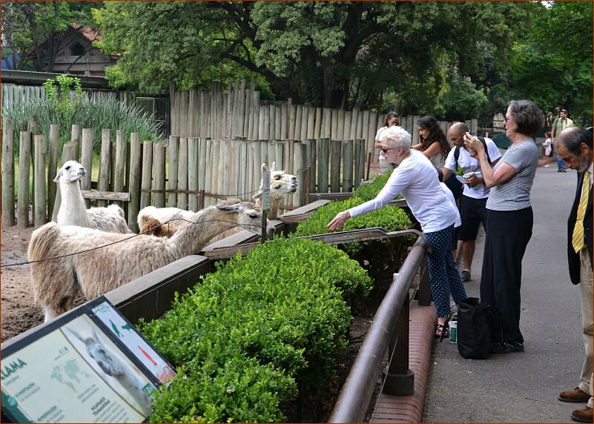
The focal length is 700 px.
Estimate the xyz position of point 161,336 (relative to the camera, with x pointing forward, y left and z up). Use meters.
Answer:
(3.72, 0.72, -0.66)

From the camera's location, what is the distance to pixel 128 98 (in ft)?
108

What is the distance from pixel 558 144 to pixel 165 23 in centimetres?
2413

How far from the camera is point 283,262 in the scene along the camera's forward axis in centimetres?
544

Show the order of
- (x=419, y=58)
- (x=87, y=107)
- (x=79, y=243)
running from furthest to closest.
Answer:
(x=419, y=58) → (x=87, y=107) → (x=79, y=243)

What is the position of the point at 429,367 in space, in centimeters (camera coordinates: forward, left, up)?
(573, -108, -127)

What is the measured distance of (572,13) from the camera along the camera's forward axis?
13.5 meters

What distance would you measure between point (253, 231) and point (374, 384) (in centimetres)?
463

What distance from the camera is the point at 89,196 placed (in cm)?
1368

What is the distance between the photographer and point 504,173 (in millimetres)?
5848

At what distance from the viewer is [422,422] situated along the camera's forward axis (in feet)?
15.4

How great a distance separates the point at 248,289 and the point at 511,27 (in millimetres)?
22237

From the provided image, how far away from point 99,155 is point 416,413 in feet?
51.7

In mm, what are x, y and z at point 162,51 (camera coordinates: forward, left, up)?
(26453, 5064, 6057)

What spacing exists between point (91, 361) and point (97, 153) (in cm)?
1645

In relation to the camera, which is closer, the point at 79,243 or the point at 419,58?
the point at 79,243

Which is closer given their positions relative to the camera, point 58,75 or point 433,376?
point 433,376

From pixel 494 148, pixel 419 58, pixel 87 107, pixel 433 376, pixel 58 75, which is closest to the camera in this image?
pixel 433 376

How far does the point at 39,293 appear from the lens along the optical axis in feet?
22.9

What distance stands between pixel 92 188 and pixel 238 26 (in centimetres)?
1745

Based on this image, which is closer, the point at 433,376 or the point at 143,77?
the point at 433,376

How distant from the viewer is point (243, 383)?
3.06 meters

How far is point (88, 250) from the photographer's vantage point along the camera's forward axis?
22.5 feet
